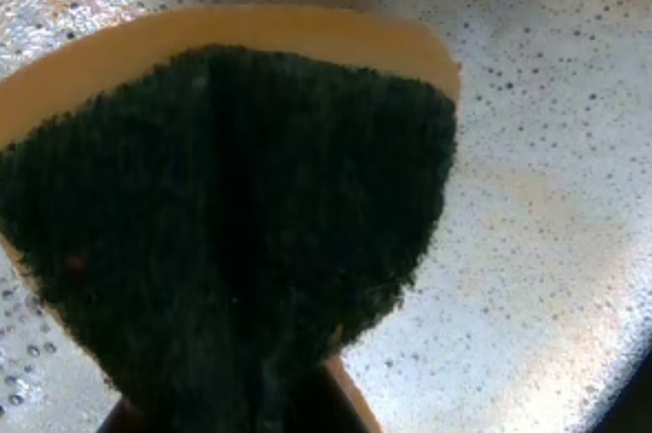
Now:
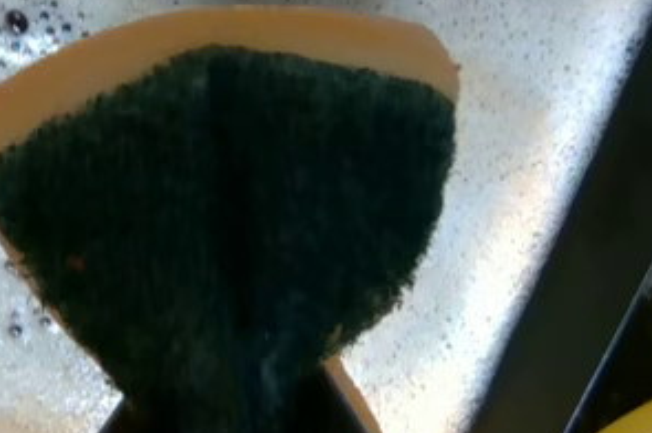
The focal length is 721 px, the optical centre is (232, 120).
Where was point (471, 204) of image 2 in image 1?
[512, 343]
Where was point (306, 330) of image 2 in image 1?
on the gripper
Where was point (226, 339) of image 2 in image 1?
on the gripper
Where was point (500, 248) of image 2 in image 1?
[541, 397]
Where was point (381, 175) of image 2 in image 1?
on the gripper
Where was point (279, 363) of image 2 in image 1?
on the gripper
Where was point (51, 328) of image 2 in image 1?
out of view
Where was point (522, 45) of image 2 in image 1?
[607, 161]
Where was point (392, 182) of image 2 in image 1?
on the gripper
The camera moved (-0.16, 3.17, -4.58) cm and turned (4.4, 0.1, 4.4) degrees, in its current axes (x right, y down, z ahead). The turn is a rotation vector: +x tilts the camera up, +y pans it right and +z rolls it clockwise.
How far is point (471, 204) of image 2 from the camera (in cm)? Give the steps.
Same point in image 1: (512, 343)
Lens distortion: small
With the camera's turn undone = (512, 343) rotated by (-4.4, -0.1, -4.4) degrees = (537, 382)
Parallax in y = 382 - 204 = 178 px
Pixels from centre = 382 - 120 = 262 px
Depth = (focal length * move down - pixels from centre * move ahead) / parallax = (721 * 3.17 - 262 * (-4.58)) / 178 = (2285.57 - (-1199.96)) / 178 = 3485.53 / 178 = 19.6 cm
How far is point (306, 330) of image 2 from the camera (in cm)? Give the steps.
Same point in image 1: it moves with the camera, so can't triangulate
Depth: about 7.3 cm
